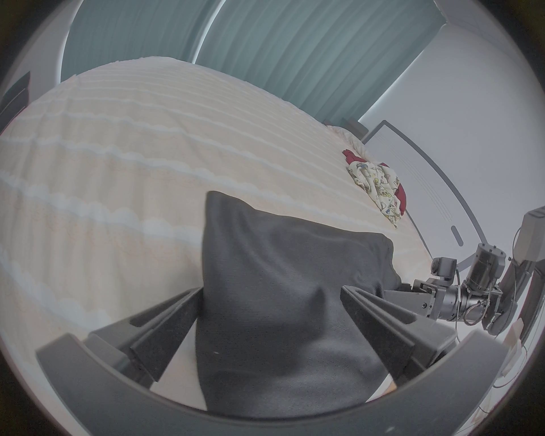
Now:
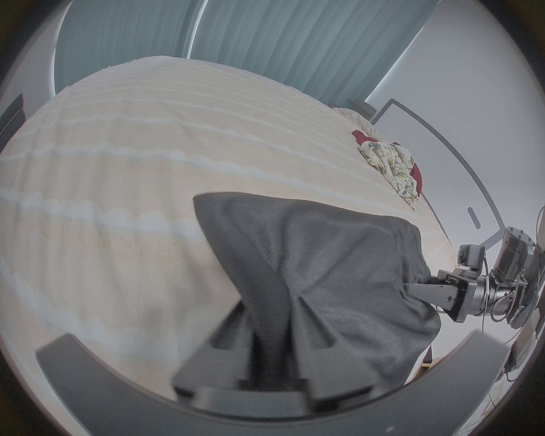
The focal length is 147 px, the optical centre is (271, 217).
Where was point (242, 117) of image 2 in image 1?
[241, 133]
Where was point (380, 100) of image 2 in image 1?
[373, 121]
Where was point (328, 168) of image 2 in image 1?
[316, 187]
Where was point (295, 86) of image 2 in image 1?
[293, 101]
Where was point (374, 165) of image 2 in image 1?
[360, 185]
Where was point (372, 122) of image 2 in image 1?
[363, 141]
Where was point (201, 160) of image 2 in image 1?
[203, 173]
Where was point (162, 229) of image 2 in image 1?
[167, 234]
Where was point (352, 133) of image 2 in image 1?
[343, 152]
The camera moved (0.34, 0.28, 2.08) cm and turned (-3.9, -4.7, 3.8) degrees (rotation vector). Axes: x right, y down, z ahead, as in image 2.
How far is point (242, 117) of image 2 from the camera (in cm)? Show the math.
Match in image 1: (241, 133)
Lens distortion: too large to triangulate
Depth ≈ 23.0 cm
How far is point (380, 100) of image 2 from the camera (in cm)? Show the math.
Match in image 1: (373, 121)
Lens distortion: too large to triangulate
Depth ≈ 103.7 cm
